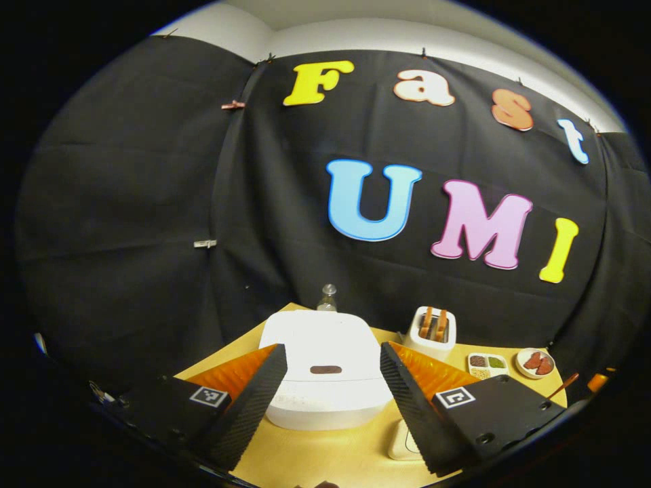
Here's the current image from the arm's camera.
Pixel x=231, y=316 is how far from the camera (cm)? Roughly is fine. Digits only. 94
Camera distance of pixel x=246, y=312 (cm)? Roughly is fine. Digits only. 95
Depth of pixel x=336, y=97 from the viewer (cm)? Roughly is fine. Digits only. 69
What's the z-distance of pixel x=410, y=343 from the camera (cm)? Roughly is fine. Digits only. 45
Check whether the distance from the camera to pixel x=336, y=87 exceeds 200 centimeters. nope
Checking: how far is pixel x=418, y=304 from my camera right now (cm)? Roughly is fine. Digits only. 70
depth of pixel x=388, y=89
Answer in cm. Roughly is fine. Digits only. 62
